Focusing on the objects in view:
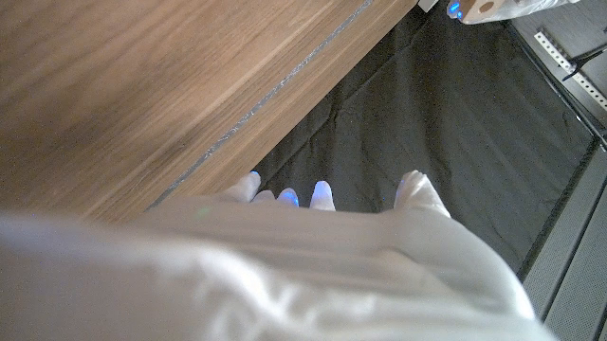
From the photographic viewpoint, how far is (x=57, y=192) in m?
0.160

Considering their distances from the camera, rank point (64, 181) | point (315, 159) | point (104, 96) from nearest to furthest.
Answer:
1. point (104, 96)
2. point (64, 181)
3. point (315, 159)

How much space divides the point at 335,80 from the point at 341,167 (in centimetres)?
22.9

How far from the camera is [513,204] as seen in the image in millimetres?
703

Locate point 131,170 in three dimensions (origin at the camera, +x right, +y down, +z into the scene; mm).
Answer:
(-172, -7, 206)

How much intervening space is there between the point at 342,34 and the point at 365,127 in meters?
0.301

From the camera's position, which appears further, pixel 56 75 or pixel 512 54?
pixel 512 54

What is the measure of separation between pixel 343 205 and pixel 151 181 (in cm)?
46.1

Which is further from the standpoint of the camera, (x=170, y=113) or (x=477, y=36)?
(x=477, y=36)

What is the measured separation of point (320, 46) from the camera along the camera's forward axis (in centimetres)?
35.2

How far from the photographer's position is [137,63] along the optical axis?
140 millimetres

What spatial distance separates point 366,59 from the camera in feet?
2.248

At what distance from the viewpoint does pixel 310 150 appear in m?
0.609

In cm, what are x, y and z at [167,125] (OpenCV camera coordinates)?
(-13.4, -4.6, 20.2)

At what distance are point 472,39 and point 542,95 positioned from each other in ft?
1.086

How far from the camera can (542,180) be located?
0.739 meters

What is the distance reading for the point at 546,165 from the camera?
2.464 feet

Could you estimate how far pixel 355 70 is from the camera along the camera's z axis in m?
0.672

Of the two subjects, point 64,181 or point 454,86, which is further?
point 454,86

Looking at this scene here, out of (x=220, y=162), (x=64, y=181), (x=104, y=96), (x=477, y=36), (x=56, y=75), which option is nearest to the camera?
(x=56, y=75)

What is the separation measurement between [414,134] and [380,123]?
0.120 metres

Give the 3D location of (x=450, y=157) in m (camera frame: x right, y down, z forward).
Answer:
(0.469, -0.060, 0.688)

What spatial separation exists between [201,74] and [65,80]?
91 mm
